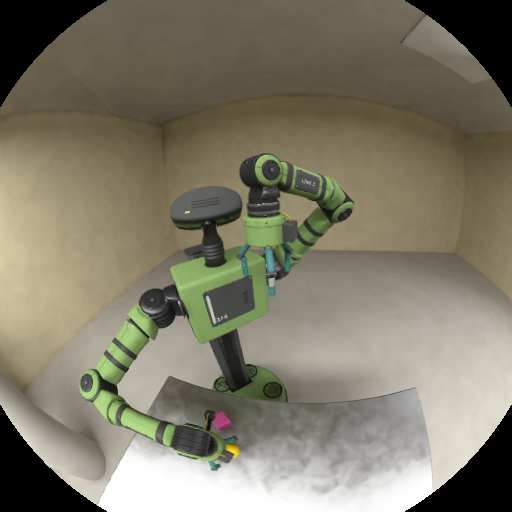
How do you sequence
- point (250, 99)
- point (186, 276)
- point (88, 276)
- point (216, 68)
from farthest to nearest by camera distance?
point (250, 99), point (88, 276), point (216, 68), point (186, 276)

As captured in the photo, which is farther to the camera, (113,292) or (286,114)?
(286,114)

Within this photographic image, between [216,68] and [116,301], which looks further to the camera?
[116,301]

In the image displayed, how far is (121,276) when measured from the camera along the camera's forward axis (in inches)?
104.60

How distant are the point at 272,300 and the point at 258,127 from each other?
323.7cm

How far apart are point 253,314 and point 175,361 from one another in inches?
58.03

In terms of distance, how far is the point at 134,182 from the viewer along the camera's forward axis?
2814 mm

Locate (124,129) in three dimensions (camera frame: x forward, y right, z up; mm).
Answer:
(2191, -2591, 2492)

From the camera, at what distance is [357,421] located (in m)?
0.33

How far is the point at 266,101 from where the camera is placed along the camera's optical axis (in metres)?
2.65

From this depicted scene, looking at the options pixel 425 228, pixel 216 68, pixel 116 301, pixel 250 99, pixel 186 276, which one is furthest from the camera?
pixel 425 228

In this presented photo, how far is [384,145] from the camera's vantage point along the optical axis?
249.5 centimetres

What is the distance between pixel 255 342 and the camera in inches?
66.73

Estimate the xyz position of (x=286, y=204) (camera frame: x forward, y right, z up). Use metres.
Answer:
(3.506, 0.623, 1.053)

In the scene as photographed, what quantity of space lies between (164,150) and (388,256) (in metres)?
5.76

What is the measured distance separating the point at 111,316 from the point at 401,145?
6295 mm

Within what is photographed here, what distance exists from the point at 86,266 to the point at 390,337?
13.887 ft

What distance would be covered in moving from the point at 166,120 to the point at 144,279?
3.69 meters

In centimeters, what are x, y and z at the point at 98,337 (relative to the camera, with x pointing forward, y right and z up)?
(159.5, -218.1, -112.9)

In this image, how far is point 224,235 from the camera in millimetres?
4073

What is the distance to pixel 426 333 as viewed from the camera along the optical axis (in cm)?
125.8

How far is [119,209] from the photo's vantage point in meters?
2.55
